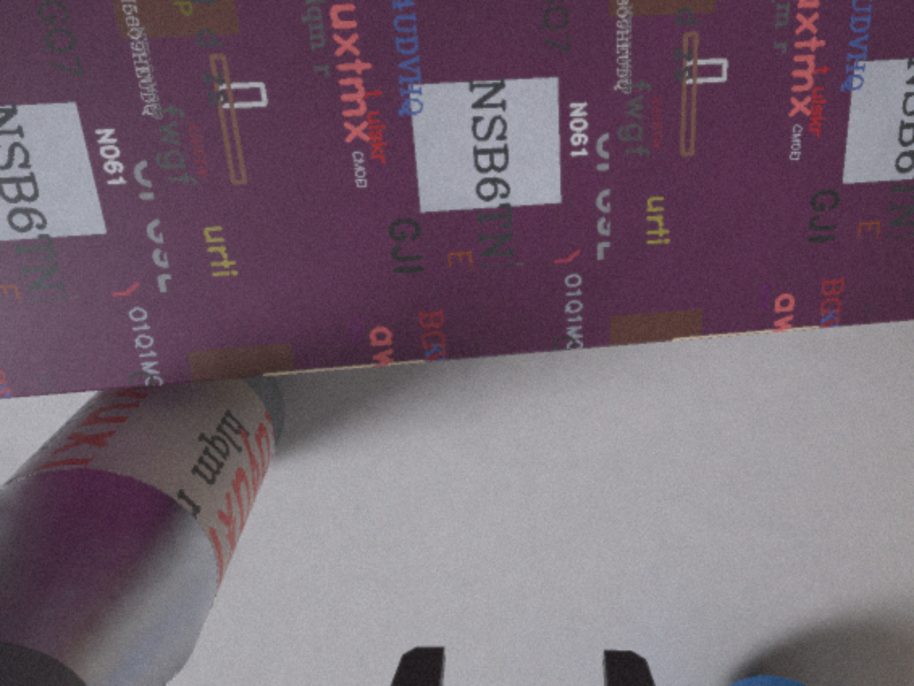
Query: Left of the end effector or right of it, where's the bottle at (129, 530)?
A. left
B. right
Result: A
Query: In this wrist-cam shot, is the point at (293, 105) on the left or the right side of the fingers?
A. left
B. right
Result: A
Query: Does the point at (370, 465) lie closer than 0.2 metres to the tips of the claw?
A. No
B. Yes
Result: B
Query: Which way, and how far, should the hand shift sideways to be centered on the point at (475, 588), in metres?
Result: Left 0.016 metres.
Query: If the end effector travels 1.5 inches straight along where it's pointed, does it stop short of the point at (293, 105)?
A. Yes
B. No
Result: A
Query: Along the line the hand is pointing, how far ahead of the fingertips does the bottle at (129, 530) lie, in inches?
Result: 0.5 inches.
